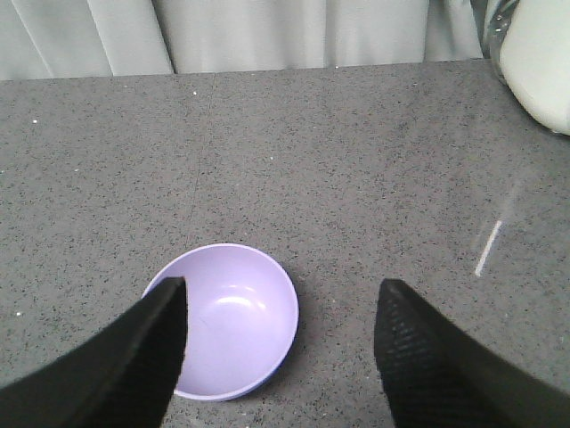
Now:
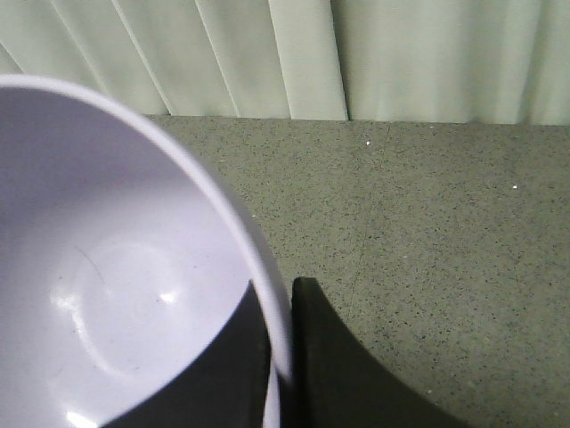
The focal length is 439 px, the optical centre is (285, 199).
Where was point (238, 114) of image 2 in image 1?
[52, 75]
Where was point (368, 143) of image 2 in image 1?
[195, 92]
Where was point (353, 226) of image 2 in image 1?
[185, 166]
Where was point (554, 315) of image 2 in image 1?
[363, 210]
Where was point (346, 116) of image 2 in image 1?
[172, 69]
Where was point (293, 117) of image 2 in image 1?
[115, 73]
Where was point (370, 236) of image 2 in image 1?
[204, 172]
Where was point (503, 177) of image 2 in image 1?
[316, 110]
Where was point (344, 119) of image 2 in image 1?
[169, 72]
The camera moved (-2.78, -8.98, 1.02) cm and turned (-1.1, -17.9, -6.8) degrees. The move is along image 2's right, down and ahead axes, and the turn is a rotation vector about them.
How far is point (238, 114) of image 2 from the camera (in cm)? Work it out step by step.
In image 1: (52, 75)
Lens distortion: small
Without the rotation = (52, 75) rotated by (1.1, 17.9, 6.8) degrees = (221, 62)
Disparity in y = 62 - 114 = -52 px
Pixels from centre = 62 - 199 = -137 px
Depth = (focal length * move down - pixels from centre * move ahead) / disparity = (439 * (-8.98) - (-137) * 1.02) / (-52) = (-3942.22 - (-139.74)) / (-52) = -3802.48 / (-52) = 73.1 cm
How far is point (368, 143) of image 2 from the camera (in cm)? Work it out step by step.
In image 1: (195, 92)
Lens distortion: small
Without the rotation = (195, 92) rotated by (1.1, 17.9, 6.8) degrees = (347, 82)
Disparity in y = 82 - 143 = -61 px
Pixels from centre = 82 - 199 = -117 px
Depth = (focal length * move down - pixels from centre * move ahead) / disparity = (439 * (-8.98) - (-117) * 1.02) / (-61) = (-3942.22 - (-119.34)) / (-61) = -3822.88 / (-61) = 62.7 cm
